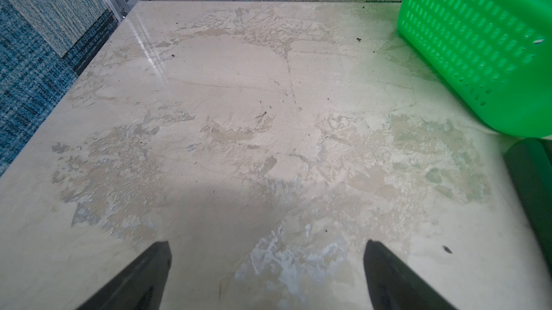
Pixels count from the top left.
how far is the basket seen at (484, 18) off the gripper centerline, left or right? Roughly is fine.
right: 0.18 metres

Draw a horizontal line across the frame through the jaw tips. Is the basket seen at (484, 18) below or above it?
above

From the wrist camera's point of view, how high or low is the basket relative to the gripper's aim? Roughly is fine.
up: 0.09 metres

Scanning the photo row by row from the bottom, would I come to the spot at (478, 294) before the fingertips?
yes

